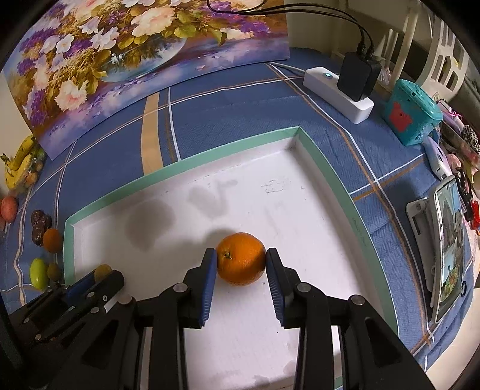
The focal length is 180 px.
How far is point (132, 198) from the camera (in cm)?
17.0
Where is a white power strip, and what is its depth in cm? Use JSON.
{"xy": [337, 93], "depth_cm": 19.6}
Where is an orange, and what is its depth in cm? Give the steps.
Pixel: (241, 258)
Edge pixels: (241, 232), (241, 286)
Size in pixels = 286 - 232 = 54 px
True size ~ 3.7 cm
Depth = focal length * true size / size in pixels = 180 * 3.7 / 54 = 12.3 cm
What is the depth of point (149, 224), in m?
0.17
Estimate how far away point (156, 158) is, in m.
0.19
